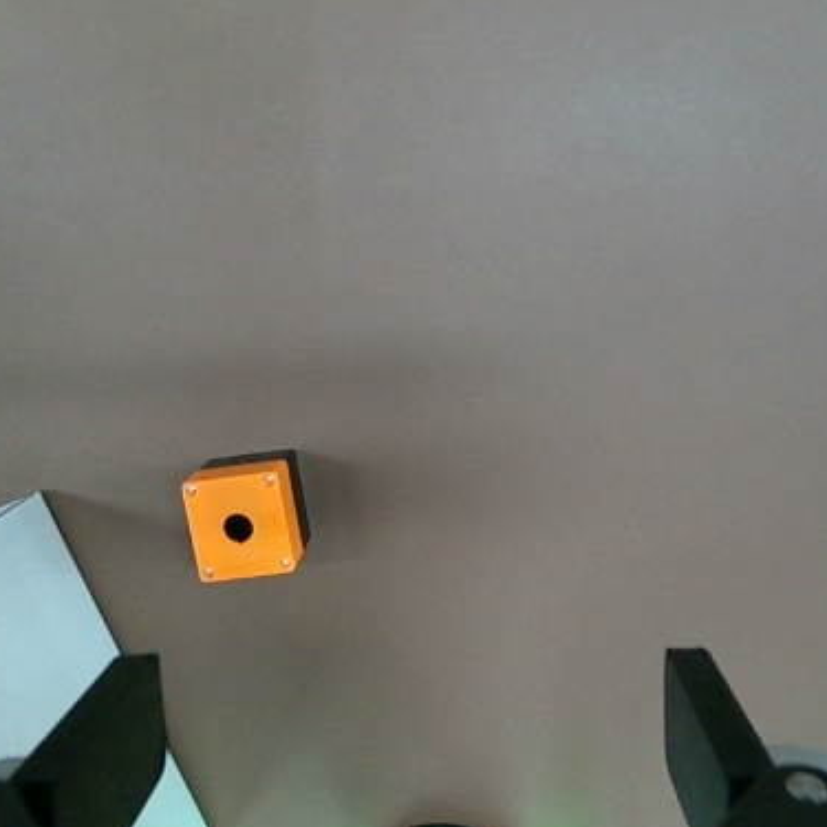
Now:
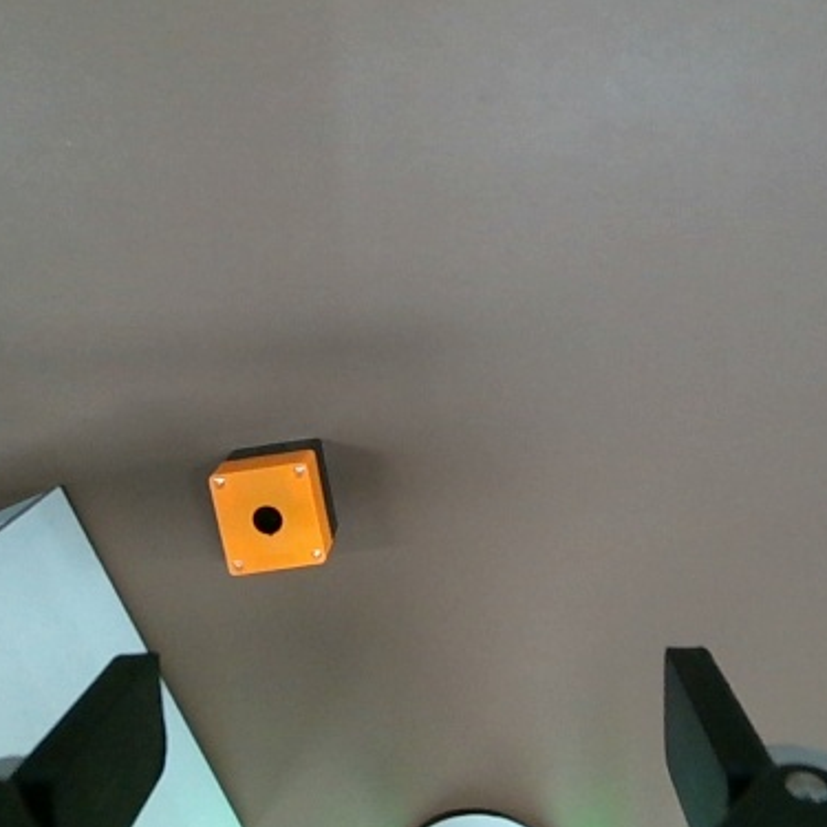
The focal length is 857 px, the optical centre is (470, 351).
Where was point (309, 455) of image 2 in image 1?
[281, 465]
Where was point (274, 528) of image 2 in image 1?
[244, 536]
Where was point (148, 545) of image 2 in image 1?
[124, 552]
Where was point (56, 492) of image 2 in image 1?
[35, 497]
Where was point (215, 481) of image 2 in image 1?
[187, 489]
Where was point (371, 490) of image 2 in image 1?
[344, 501]
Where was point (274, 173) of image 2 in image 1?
[253, 188]
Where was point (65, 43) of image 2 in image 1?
[53, 60]
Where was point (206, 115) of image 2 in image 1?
[188, 132]
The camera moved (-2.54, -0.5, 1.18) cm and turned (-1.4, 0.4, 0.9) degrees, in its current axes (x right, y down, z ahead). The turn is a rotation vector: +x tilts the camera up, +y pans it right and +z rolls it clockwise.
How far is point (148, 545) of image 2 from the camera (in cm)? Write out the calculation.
Same point in image 1: (124, 552)
Lens distortion: small
With the camera's turn undone = (124, 552) rotated by (1.4, -0.4, -0.9) degrees = (122, 536)
Disparity in x = 122 − 148 = -26 px
Pixels from centre = 122 − 470 = -348 px
Depth = (focal length × move right − pixels from centre × move ahead) ÷ disparity = (857 × (-2.54) − (-348) × 1.18) ÷ (-26) = (-2176.78 − (-410.64)) ÷ (-26) = -1766.14 ÷ (-26) = 67.9 cm
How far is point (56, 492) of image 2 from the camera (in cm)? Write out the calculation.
Same point in image 1: (35, 497)
Lens distortion: small
With the camera's turn undone = (35, 497) rotated by (1.4, -0.4, -0.9) degrees = (31, 483)
Disparity in x = 31 − 56 = -25 px
Pixels from centre = 31 − 470 = -439 px
Depth = (focal length × move right − pixels from centre × move ahead) ÷ disparity = (857 × (-2.54) − (-439) × 1.18) ÷ (-25) = (-2176.78 − (-518.02)) ÷ (-25) = -1658.76 ÷ (-25) = 66.4 cm
